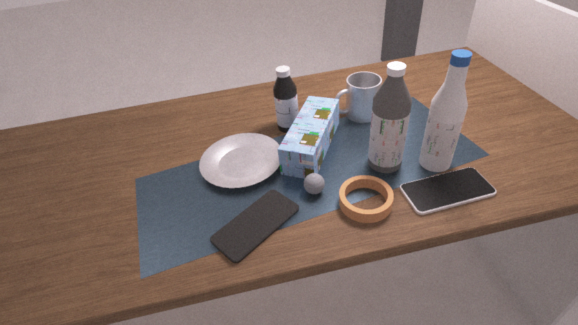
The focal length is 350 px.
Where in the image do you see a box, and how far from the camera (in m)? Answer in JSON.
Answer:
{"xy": [309, 137], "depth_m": 0.693}

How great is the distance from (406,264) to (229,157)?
2.583 feet

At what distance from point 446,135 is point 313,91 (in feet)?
1.378

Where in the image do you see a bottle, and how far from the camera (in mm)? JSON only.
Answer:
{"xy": [446, 115], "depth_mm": 601}

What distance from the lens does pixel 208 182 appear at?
0.720 m

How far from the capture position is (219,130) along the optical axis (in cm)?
85.6

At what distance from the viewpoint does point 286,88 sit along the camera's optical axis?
29.63 inches

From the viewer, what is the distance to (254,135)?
804mm

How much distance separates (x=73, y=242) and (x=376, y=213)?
21.32 inches

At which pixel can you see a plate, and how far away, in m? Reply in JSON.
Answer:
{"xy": [240, 160], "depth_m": 0.758}

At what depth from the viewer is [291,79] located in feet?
2.485

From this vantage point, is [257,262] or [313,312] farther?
[313,312]

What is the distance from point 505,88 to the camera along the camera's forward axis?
890mm

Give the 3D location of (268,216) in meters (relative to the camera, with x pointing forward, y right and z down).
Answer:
(0.626, -0.038, 0.098)

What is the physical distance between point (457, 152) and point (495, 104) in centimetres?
22.5

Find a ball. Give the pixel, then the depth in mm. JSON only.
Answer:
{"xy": [314, 183], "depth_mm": 643}

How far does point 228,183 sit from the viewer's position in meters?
0.694

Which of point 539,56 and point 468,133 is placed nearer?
point 468,133

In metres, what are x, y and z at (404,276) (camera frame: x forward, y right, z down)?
(1.177, 0.388, 0.386)

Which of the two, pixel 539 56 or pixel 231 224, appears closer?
pixel 231 224

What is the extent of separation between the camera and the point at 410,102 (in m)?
0.606
